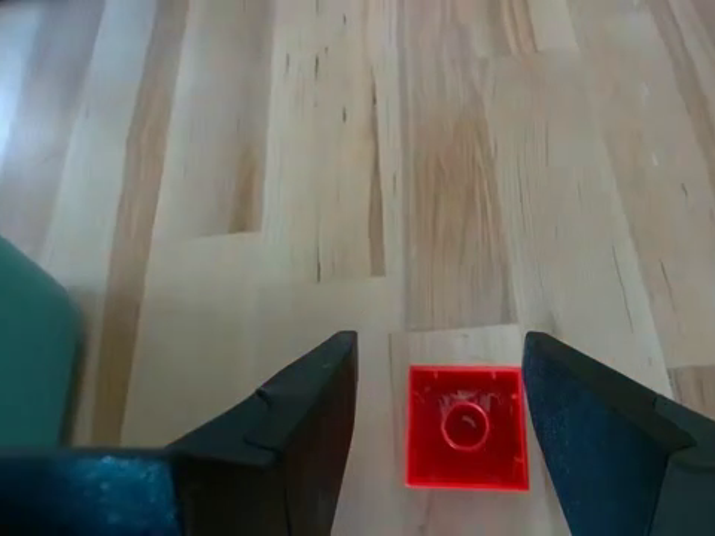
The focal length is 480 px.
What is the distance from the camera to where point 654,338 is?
0.145 meters

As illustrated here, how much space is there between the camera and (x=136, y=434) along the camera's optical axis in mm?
164

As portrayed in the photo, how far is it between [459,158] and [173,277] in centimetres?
11.6

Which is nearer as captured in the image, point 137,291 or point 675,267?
point 675,267

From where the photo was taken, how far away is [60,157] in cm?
21.8

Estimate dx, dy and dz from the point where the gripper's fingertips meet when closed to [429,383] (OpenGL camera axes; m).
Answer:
(-0.001, -0.012, -0.025)

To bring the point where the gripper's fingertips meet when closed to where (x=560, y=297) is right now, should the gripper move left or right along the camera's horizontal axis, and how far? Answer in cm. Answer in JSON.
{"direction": "right", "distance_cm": 4.7}

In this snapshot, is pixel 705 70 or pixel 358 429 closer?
pixel 358 429

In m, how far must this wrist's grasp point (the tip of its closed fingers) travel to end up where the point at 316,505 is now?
0.046

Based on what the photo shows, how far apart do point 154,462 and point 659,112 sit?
20.7 centimetres

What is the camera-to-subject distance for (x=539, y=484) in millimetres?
135

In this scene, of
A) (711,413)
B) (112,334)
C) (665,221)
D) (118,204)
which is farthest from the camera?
(118,204)

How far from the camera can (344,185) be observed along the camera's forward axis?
188 millimetres

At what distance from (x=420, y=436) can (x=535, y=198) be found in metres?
0.096

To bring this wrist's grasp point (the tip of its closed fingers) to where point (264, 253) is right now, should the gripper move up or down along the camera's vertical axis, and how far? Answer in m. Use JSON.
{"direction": "up", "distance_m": 0.025}

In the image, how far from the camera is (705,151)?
167 millimetres

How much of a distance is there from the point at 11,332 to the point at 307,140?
118 millimetres

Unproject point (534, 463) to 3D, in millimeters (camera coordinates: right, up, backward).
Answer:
(53, -58, -138)

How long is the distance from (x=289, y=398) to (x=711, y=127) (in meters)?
0.189

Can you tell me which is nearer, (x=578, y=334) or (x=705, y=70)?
(x=578, y=334)

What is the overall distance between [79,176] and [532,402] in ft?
0.660

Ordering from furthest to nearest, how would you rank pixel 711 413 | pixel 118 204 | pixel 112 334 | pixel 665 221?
pixel 118 204 → pixel 112 334 → pixel 665 221 → pixel 711 413

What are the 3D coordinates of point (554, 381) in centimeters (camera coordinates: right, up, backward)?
(3.6, -2.1, -8.5)

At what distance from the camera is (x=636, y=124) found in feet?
0.579

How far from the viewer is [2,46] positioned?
25.2 cm

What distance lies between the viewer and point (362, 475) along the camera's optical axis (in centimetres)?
14.6

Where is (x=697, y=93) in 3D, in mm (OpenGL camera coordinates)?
(134, 69, -177)
